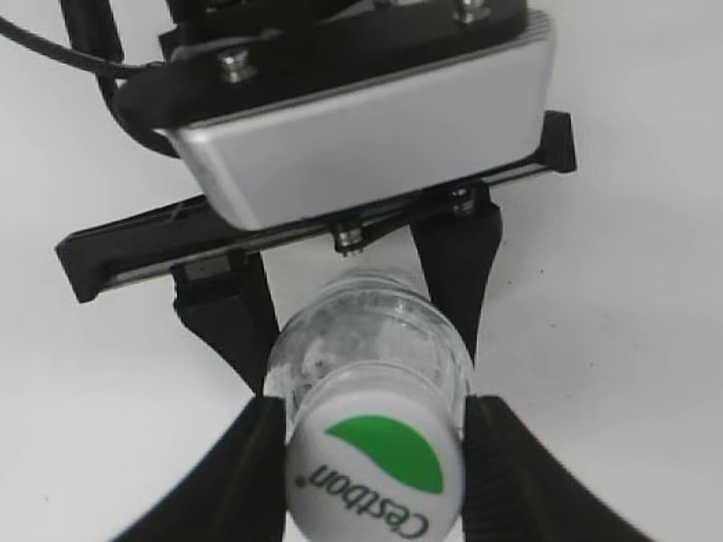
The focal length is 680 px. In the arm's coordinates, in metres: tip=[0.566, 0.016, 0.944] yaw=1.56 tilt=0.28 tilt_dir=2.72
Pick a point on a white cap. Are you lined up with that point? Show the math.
White cap: at (375, 459)
Going straight down, the gripper lands at: (377, 449)
Offset right in the image ≈ -0.002 m
Offset up in the image ≈ 0.002 m
Image right, in the arm's axes = (cos(yaw), sin(yaw)) = (cos(1.56), sin(1.56)) = (0.011, 1.000)
Image up, in the arm's axes = (-sin(yaw), cos(yaw)) = (-1.000, 0.011)
Move = offset right * image right + offset up * image up = -0.002 * (0.011, 1.000) + 0.002 * (-1.000, 0.011) = (-0.002, -0.002) m
Goal = tip + move = (0.566, 0.016) + (-0.002, -0.002) = (0.564, 0.014) m
Distance to move = sqrt((-0.002)^2 + (-0.002)^2) = 0.003 m
Lined up (within 0.02 m)? 0.003 < 0.02, so yes
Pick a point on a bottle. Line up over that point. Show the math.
Bottle: at (369, 367)
Going straight down, the gripper lands at: (377, 449)
Offset right in the image ≈ -0.001 m
Offset up in the image ≈ 0.015 m
Image right, in the arm's axes = (cos(yaw), sin(yaw)) = (cos(1.56), sin(1.56)) = (0.011, 1.000)
Image up, in the arm's axes = (-sin(yaw), cos(yaw)) = (-1.000, 0.011)
Move = offset right * image right + offset up * image up = -0.001 * (0.011, 1.000) + 0.015 * (-1.000, 0.011) = (-0.015, -0.001) m
Goal = tip + move = (0.566, 0.016) + (-0.015, -0.001) = (0.551, 0.015) m
Distance to move = sqrt((-0.015)^2 + (-0.001)^2) = 0.015 m
Lined up before the move (within 0.02 m)? 0.015 < 0.02, so yes
